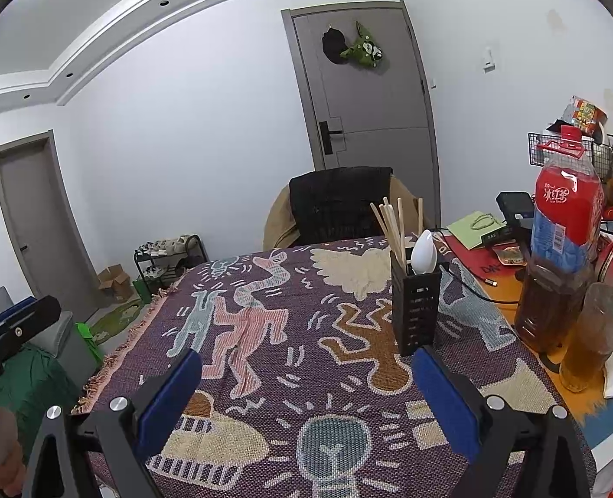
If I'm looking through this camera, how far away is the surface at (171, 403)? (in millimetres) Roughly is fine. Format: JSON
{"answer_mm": 75}
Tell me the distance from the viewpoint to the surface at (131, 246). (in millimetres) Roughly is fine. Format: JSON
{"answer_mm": 2168}
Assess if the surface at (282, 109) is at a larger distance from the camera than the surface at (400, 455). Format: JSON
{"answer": true}
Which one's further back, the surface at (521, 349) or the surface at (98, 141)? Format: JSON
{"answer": "surface at (98, 141)"}
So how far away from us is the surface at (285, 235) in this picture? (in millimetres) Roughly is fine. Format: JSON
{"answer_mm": 810}
